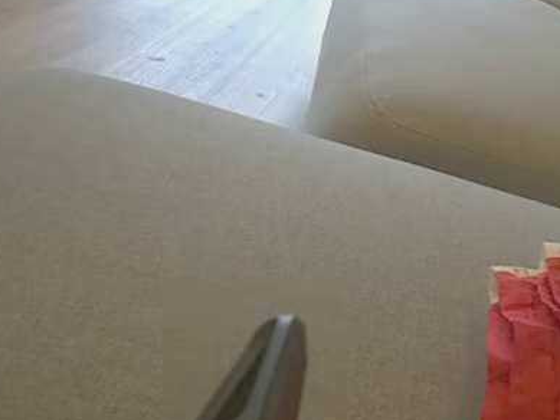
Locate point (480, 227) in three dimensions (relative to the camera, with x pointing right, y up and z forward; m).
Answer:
(0.127, -0.011, 0.439)

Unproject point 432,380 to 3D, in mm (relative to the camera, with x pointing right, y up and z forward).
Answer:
(65, -74, 296)

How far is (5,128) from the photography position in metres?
0.432

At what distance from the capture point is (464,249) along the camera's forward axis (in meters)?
0.404

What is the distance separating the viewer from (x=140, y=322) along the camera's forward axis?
29.8 cm

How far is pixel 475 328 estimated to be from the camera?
1.100ft

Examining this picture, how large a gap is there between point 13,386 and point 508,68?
835 millimetres

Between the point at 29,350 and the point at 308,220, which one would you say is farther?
the point at 308,220

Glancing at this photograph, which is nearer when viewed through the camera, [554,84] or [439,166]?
[439,166]

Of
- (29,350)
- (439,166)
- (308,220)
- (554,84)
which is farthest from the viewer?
(554,84)

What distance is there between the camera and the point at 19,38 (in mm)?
1549

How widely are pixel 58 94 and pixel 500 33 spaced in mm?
818

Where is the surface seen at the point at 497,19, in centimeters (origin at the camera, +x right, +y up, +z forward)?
(37.7, 33.6, 121.0)

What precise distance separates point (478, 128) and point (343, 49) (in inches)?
12.53

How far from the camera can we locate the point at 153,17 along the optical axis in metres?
1.869

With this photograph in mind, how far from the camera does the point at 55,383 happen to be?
0.264 m

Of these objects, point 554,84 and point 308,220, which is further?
point 554,84

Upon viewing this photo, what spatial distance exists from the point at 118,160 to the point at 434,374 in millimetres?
216

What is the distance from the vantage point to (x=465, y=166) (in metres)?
0.713

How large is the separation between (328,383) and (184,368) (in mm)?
56

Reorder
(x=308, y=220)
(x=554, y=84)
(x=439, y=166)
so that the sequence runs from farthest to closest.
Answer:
(x=554, y=84)
(x=439, y=166)
(x=308, y=220)

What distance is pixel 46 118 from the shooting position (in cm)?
45.1

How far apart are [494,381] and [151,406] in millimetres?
129
